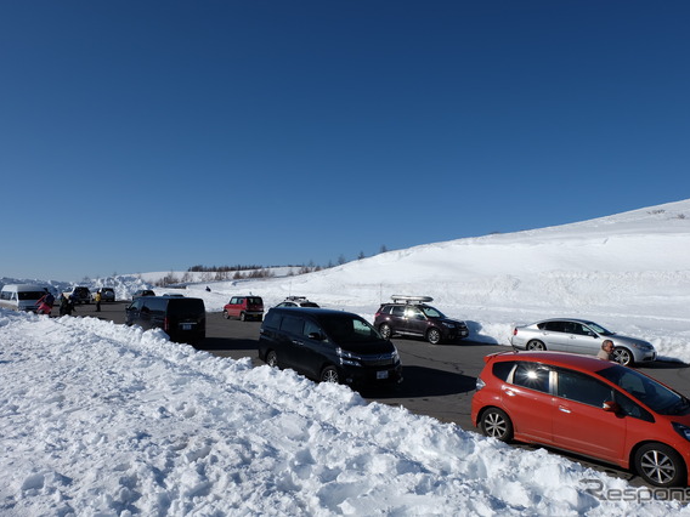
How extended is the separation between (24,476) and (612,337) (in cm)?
1625

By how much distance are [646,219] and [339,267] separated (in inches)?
1887

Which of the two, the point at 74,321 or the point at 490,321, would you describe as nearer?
the point at 74,321

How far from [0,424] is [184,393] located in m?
2.67

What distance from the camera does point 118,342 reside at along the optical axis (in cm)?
1426

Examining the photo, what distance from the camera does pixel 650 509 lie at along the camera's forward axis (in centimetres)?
435

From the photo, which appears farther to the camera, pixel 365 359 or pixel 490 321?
pixel 490 321

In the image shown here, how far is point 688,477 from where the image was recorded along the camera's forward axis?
212 inches

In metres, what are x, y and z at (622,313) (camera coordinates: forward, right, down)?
(29.47, 18.51, 3.70)

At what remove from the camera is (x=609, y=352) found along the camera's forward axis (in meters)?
9.94

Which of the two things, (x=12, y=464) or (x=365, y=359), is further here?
(x=365, y=359)

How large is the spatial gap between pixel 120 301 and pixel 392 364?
157ft

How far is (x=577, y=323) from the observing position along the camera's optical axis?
15912 mm

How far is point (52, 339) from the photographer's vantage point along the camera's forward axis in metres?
15.6

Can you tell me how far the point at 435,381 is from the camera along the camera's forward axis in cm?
1133

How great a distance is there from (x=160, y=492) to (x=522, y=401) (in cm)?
522

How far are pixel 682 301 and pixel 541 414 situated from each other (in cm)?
3170

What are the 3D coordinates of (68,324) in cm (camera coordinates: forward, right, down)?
(1939, -1212, 292)

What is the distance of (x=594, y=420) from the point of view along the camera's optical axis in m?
6.11

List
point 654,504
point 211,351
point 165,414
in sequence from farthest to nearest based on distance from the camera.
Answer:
point 211,351
point 165,414
point 654,504

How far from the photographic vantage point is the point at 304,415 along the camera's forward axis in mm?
7100

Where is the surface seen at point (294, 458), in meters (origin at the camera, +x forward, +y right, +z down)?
(5.20, -0.59, 2.36)

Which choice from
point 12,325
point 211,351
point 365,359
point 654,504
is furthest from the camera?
point 12,325
